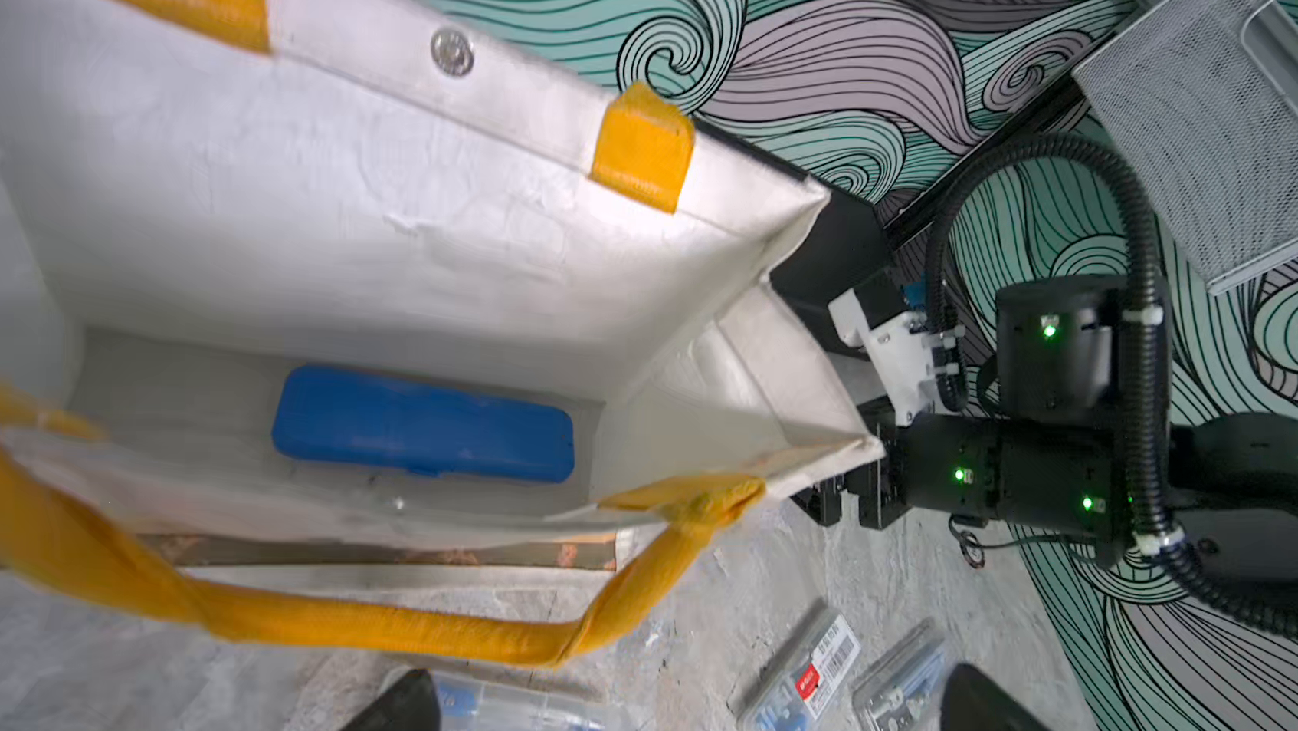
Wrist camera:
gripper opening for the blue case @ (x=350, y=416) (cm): 4.8
